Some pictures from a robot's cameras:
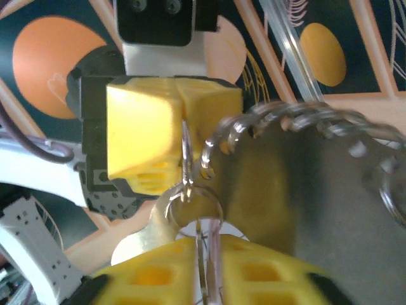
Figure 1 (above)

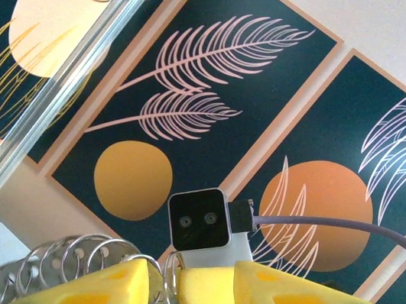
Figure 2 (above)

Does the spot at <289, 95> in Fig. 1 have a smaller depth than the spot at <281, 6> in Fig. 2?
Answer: No
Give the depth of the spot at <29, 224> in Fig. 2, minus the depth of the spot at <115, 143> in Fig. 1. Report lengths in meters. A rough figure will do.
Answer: 0.58 m
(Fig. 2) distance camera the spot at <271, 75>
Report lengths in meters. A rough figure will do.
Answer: 0.65 m
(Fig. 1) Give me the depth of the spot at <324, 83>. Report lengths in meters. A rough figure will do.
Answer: 0.73 m
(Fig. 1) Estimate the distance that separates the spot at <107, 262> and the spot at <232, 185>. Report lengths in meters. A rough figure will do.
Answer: 0.85 m
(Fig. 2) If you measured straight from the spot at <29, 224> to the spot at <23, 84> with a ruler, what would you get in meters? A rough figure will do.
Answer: 0.31 m
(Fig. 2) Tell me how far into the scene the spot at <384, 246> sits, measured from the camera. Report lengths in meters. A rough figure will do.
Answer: 0.62 m
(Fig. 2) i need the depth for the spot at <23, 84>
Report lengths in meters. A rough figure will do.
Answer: 0.58 m
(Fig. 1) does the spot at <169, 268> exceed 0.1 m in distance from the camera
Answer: No
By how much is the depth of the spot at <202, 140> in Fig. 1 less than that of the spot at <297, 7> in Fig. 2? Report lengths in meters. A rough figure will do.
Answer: 0.57 m
